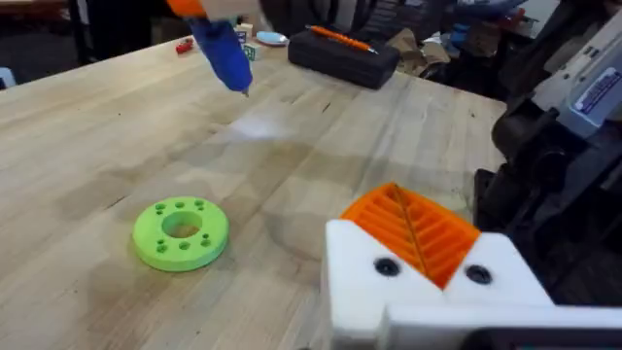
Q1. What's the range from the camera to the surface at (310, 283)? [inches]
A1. 13.6 inches

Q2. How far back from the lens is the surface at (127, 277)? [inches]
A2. 12.5 inches

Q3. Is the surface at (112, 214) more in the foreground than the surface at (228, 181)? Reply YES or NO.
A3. YES

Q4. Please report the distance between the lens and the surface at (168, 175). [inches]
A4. 17.3 inches

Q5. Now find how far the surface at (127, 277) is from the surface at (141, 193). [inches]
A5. 4.6 inches

